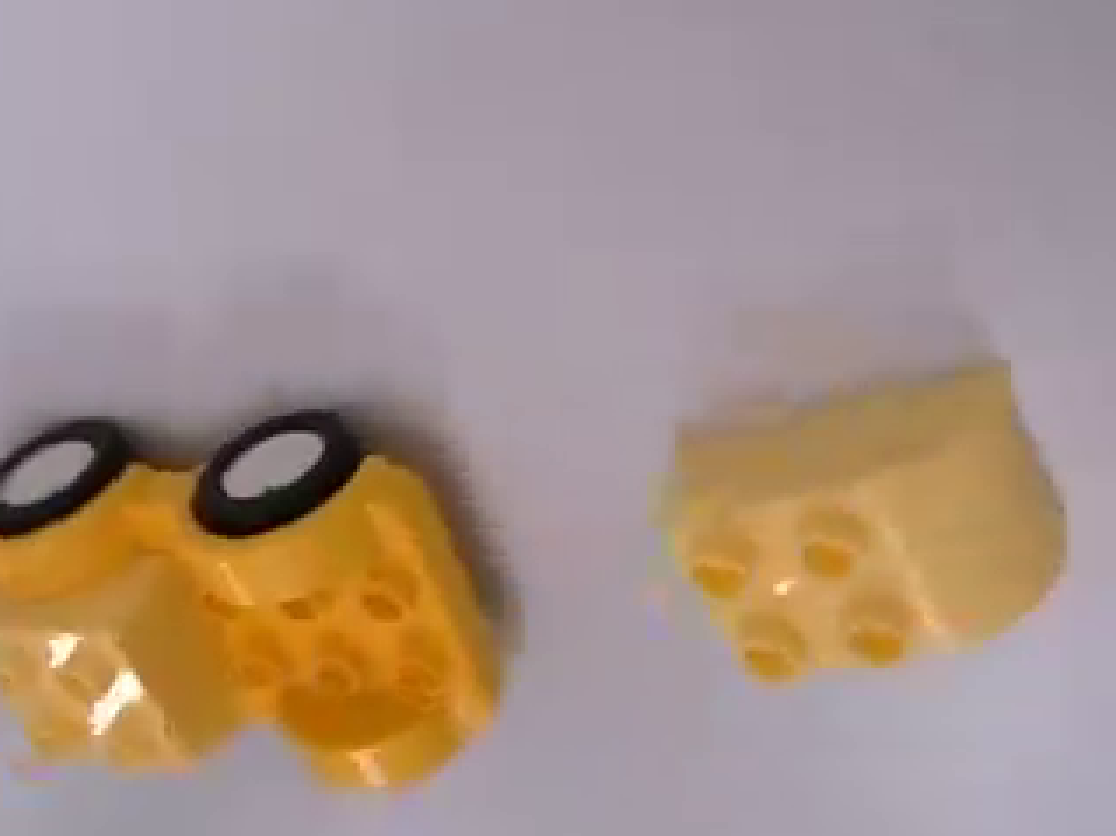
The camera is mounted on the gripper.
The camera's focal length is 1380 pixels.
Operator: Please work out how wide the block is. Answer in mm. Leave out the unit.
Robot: 52
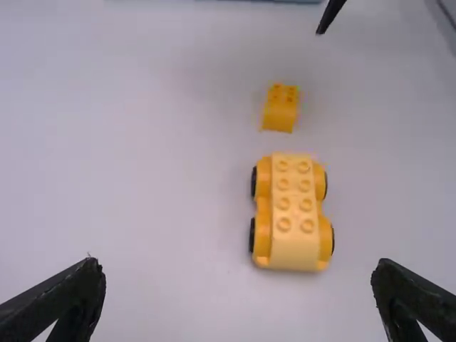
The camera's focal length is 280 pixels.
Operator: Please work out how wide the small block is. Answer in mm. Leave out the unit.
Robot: 33
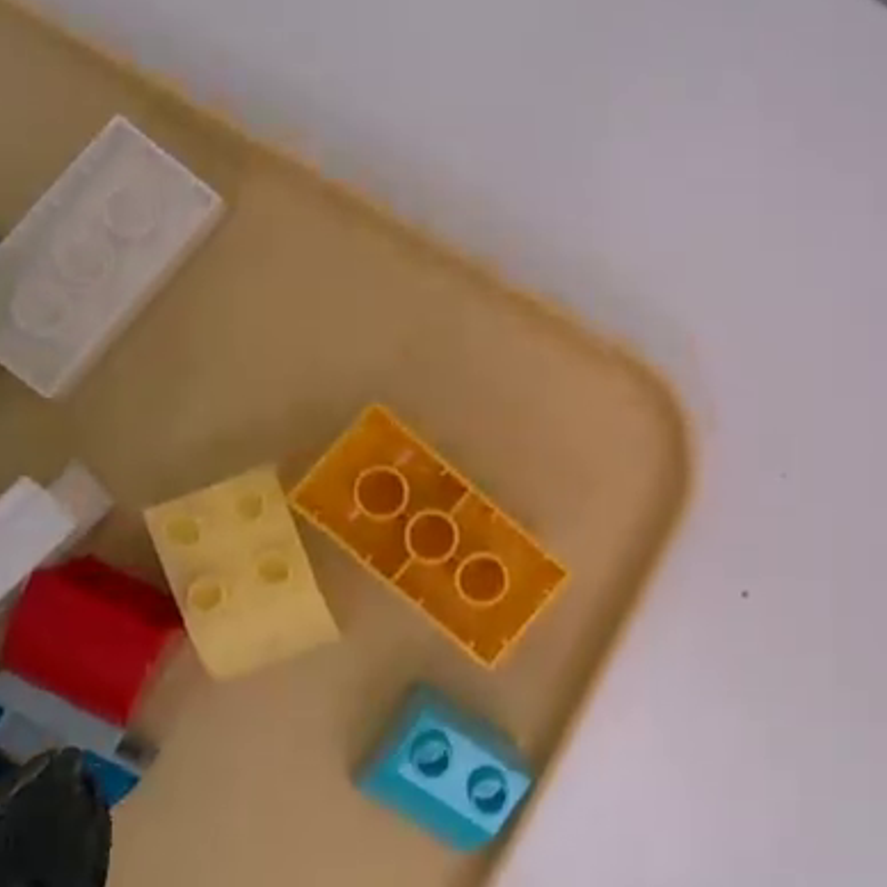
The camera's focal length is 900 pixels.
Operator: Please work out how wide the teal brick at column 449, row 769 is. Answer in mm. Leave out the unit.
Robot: 37
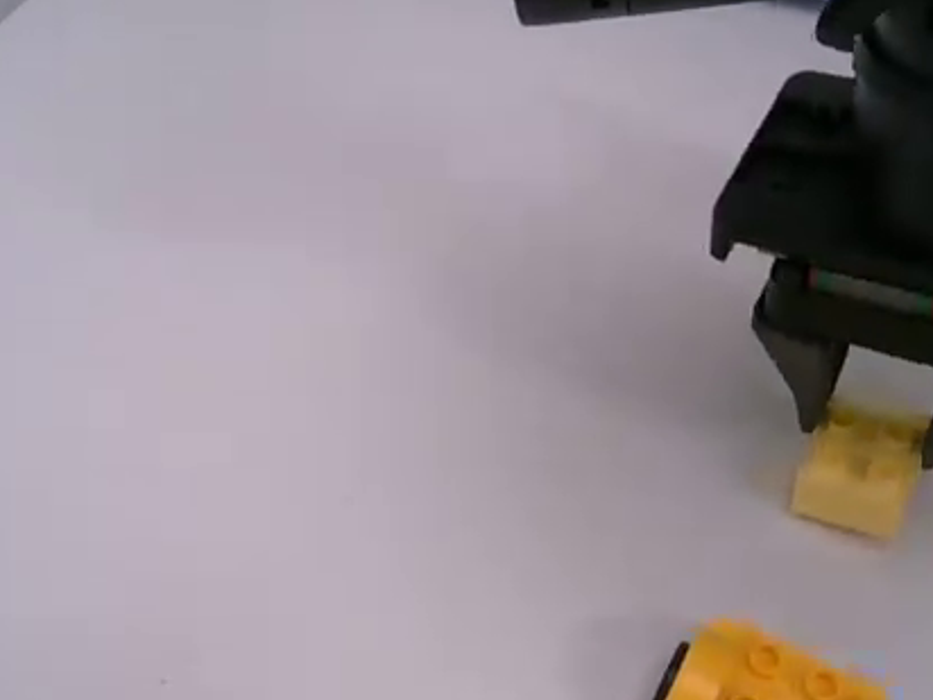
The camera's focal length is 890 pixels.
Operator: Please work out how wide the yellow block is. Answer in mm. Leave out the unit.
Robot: 32
